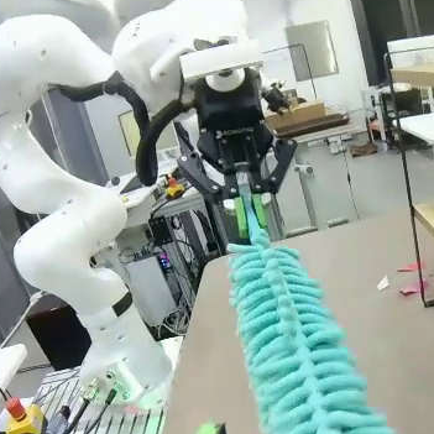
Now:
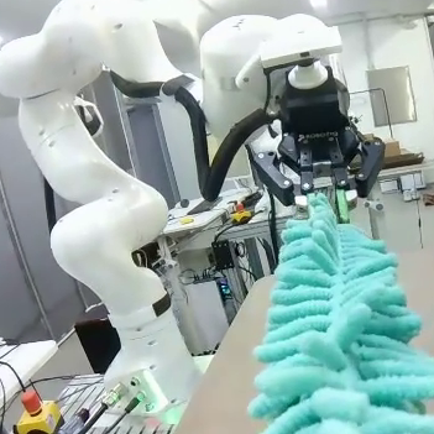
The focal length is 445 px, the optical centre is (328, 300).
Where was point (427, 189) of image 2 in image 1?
[353, 140]
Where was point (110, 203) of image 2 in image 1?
[67, 214]
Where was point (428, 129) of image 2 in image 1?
[350, 80]
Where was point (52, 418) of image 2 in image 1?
[37, 420]
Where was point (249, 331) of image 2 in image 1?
[210, 317]
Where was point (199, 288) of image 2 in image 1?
[140, 265]
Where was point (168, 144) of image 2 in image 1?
[91, 119]
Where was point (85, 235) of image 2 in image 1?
[51, 249]
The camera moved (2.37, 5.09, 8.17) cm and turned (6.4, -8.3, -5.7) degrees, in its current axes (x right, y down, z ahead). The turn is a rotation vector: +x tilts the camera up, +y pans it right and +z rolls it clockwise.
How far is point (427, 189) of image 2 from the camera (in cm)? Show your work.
In image 1: (353, 140)
Lens distortion: too large to triangulate
Estimated depth ≈ 578.2 cm
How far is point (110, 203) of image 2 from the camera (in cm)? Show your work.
In image 1: (67, 214)
Lens distortion: too large to triangulate
Estimated depth ≈ 65.5 cm
